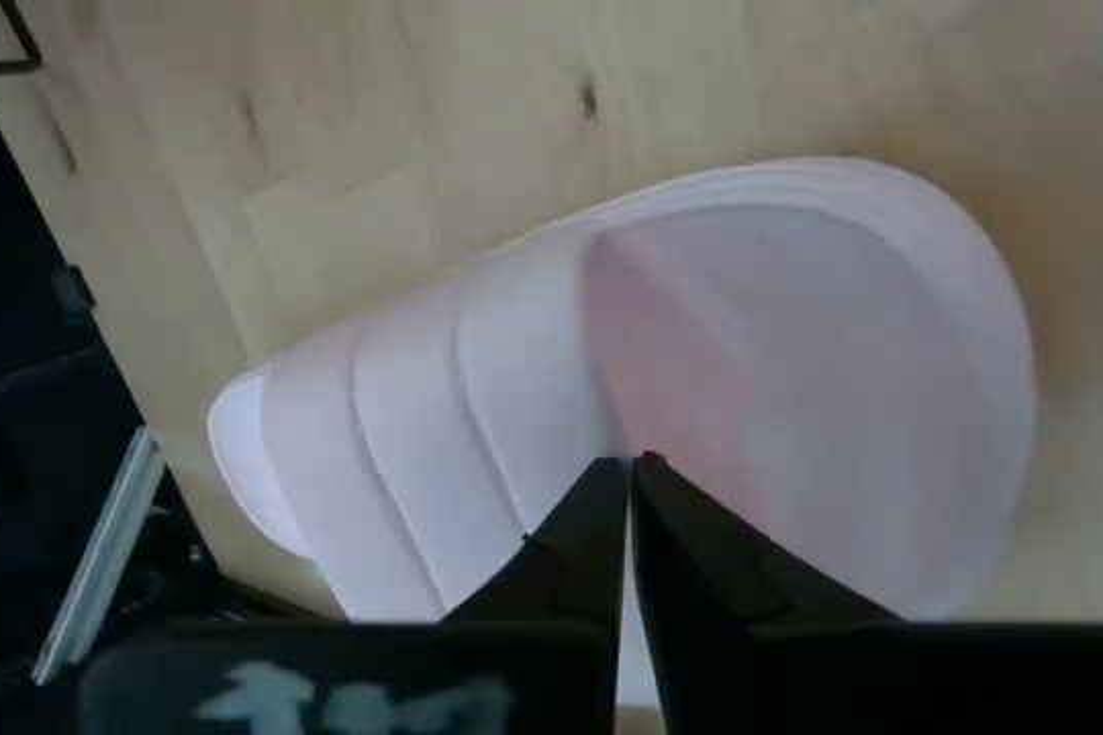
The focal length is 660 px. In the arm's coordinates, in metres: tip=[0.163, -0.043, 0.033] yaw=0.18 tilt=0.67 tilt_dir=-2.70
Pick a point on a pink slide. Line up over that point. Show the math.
Pink slide: at (754, 323)
Going straight down, the gripper lands at: (687, 425)
Offset right in the picture ~ 0.006 m
Offset up in the picture ~ 0.019 m
Picture right, in the arm's axes = (cos(yaw), sin(yaw)) = (cos(0.18), sin(0.18)) = (0.984, 0.179)
Picture up, in the arm's axes = (-sin(yaw), cos(yaw)) = (-0.179, 0.984)
Move = offset right * picture right + offset up * picture up = 0.006 * (0.984, 0.179) + 0.019 * (-0.179, 0.984) = (0.003, 0.020) m
Target = tip + move = (0.163, -0.043) + (0.003, 0.020) = (0.166, -0.023) m
Distance to move = sqrt(0.003**2 + 0.020**2) = 0.02022 m
Already lined up (within 0.02 m)? 0.02022 >= 0.02, so no
